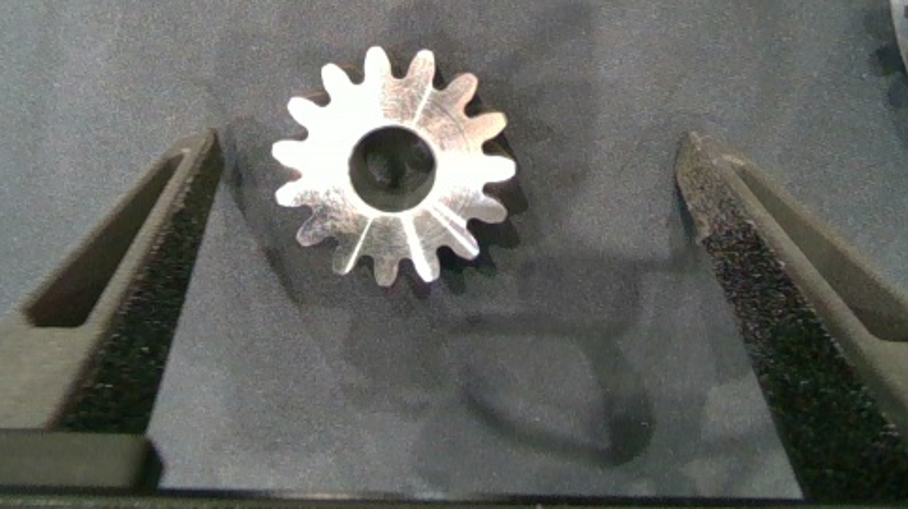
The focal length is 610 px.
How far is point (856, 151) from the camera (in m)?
0.127
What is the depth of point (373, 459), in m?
0.144
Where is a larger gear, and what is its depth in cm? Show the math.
Position in the image: (391, 111)
Edge pixels: (384, 52), (402, 258)
Apparent span = √((402 − 384)² + (258 − 52)²) = 207 px
True span ≈ 3.7 cm
Distance = focal length × true span ÷ apparent span = 610 × 3.7 ÷ 207 = 10.9 cm
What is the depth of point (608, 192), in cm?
13.1
